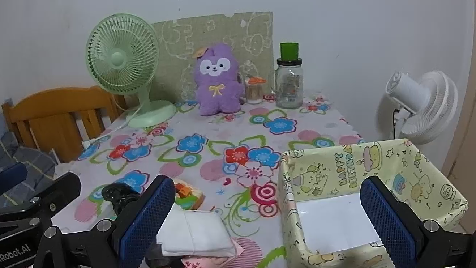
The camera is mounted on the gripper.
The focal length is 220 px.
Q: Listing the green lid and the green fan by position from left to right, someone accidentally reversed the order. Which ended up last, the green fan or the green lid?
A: The green fan.
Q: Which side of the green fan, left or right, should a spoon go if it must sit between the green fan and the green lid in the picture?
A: Right.
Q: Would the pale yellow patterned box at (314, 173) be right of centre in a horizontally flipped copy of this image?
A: No.
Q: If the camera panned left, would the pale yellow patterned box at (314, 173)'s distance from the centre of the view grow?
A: Yes.
